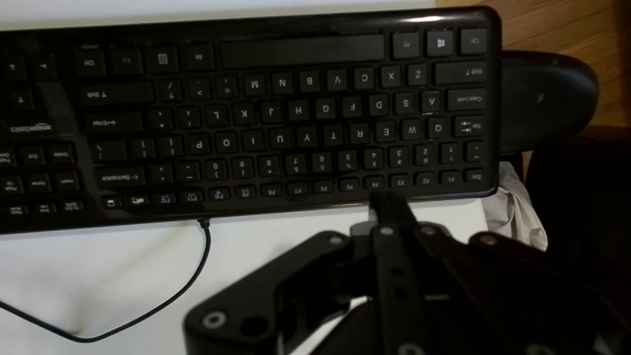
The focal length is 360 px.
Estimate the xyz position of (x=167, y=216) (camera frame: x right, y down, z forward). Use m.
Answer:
(-0.111, 0.028, 0.267)

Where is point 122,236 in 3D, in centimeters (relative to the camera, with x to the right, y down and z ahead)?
(-16.0, 4.7, 29.5)

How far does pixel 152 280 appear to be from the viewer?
305mm

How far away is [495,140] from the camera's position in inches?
10.54

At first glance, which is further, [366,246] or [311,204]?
[311,204]

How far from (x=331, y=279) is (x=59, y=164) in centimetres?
23.2

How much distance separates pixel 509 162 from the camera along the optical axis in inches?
22.01

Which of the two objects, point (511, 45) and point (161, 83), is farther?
point (511, 45)

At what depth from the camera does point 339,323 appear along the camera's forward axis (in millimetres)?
88

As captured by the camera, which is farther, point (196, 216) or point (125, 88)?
point (196, 216)

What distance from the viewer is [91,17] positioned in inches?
9.87

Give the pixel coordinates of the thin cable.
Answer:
[172,299]

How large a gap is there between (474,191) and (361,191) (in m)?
0.087

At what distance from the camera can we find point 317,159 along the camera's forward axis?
0.262m

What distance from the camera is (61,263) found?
11.72 inches

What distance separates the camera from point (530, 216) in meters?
0.492

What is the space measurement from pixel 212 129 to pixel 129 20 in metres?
0.094

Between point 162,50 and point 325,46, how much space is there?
109 mm
